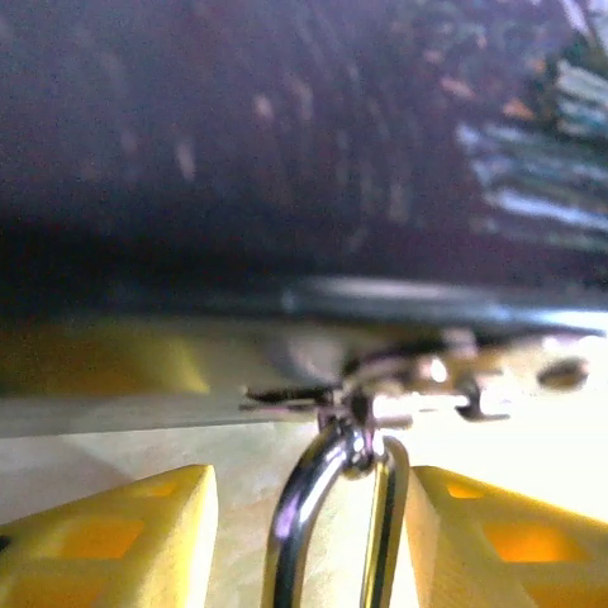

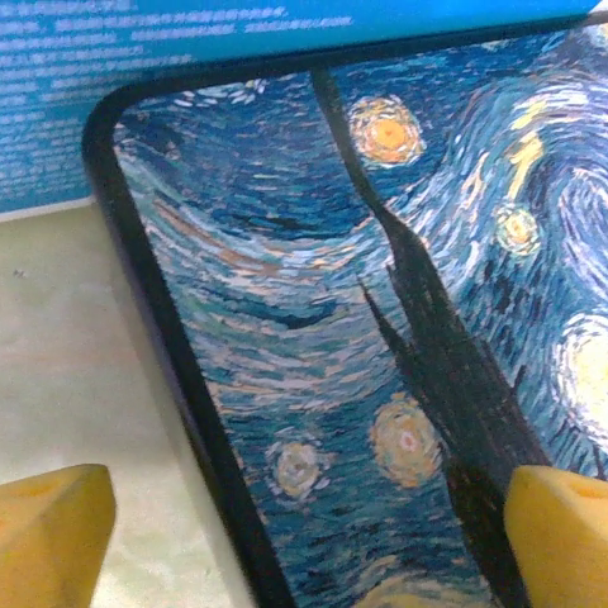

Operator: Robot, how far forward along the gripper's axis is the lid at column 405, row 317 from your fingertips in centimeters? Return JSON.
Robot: {"result_cm": 1.6}
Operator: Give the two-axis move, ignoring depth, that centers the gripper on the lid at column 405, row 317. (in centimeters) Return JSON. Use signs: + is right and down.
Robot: {"right_cm": 1.9, "down_cm": -2.2}
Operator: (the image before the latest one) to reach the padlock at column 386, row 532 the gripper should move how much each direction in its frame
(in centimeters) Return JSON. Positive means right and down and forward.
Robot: {"right_cm": 1.4, "down_cm": 0.8, "forward_cm": -1.0}
